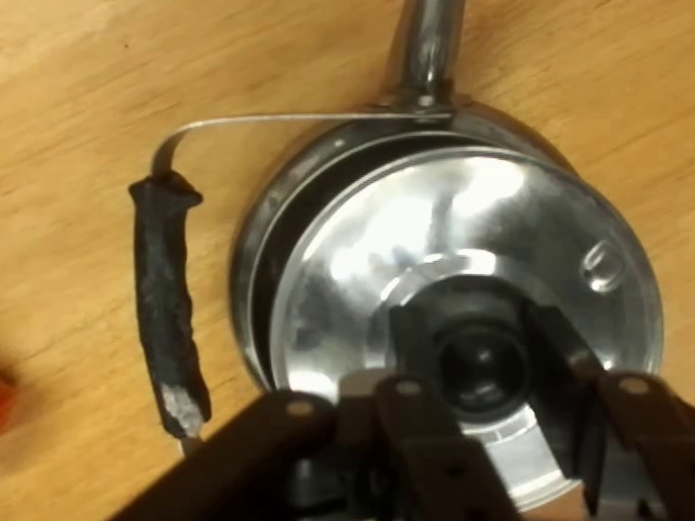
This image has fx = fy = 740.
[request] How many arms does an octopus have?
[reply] An octopus has eight arms.
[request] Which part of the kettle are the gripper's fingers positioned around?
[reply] The lid's knob
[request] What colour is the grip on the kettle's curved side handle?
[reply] Black
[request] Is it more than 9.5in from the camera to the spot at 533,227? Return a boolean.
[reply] false
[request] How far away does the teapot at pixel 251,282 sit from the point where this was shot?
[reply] 7.5in
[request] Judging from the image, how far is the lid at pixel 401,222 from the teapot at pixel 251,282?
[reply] 1.8in
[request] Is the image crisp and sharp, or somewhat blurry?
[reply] Somewhat blurry
